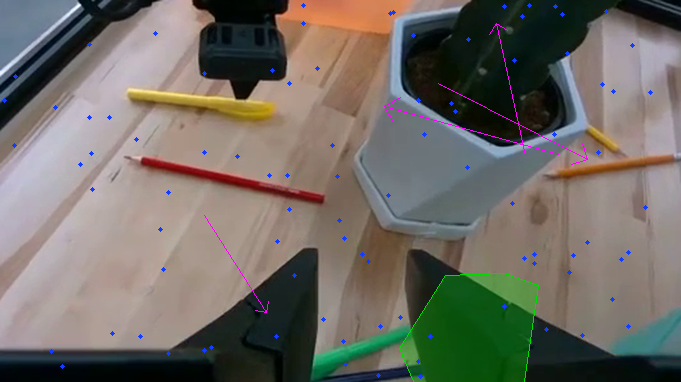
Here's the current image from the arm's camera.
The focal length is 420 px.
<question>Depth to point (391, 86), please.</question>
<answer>about 25.7 cm</answer>
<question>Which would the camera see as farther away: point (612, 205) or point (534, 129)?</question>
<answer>point (612, 205)</answer>
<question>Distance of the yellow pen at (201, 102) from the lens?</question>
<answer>about 39.1 cm</answer>
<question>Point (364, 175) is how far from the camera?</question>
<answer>about 36.1 cm</answer>
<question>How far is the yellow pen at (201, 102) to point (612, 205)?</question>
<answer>about 41.9 cm</answer>
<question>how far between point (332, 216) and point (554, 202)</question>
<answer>about 22.3 cm</answer>
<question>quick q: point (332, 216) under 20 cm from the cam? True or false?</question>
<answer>false</answer>
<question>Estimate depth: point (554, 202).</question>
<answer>about 41.2 cm</answer>
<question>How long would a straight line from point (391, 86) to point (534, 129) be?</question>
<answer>about 10.2 cm</answer>
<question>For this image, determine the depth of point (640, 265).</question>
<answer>about 39.3 cm</answer>
